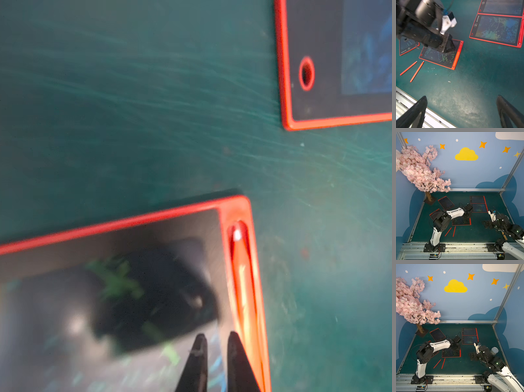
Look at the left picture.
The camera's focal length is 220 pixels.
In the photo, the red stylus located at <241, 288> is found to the right of the gripper.
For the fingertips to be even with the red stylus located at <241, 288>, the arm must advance 1.9 centimetres.
